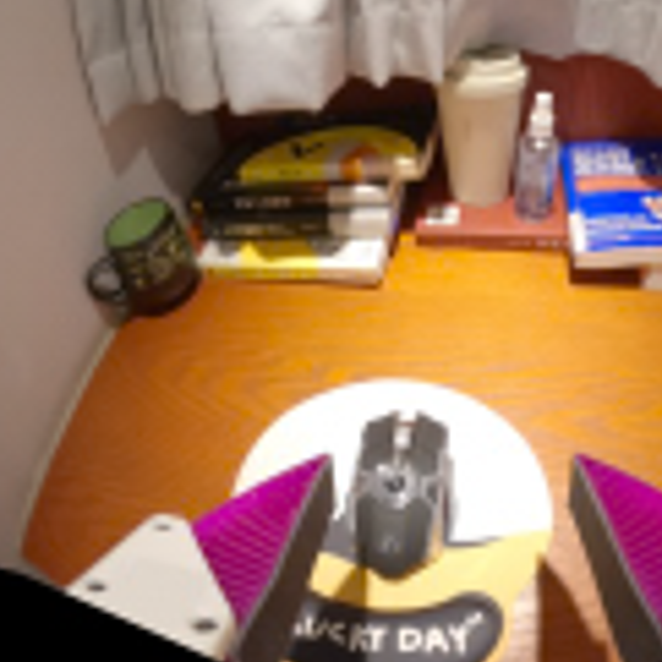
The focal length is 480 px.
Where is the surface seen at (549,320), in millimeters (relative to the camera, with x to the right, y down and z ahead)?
(193, -7, 396)

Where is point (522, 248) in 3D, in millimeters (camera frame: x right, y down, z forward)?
(196, -84, 461)

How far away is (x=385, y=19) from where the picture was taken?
312 mm

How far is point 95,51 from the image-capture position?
38.0cm

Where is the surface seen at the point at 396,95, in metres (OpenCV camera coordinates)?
(0.070, -0.285, 0.530)

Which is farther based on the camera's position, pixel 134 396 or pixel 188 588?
pixel 134 396

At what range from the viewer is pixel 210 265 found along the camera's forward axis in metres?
0.526

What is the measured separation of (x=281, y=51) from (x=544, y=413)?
1.118ft

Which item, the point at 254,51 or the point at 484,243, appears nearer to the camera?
the point at 254,51

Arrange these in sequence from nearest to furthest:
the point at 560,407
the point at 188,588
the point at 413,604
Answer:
the point at 188,588
the point at 413,604
the point at 560,407

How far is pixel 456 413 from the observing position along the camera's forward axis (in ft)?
1.176

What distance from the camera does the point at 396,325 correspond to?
1.425 ft

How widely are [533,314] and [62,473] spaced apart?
1.587 feet

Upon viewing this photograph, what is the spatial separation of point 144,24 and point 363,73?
249 millimetres

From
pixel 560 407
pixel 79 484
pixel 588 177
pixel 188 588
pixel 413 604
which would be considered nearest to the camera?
pixel 188 588

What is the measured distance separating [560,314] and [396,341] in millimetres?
152

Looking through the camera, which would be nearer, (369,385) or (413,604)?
(413,604)

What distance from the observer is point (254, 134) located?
0.594 m

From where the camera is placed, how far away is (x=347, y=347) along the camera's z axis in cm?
43.1

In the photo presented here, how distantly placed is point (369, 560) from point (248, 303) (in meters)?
0.295

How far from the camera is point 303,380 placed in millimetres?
417

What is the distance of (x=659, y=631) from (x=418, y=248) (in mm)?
463

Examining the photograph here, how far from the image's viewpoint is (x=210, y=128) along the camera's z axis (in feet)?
2.056
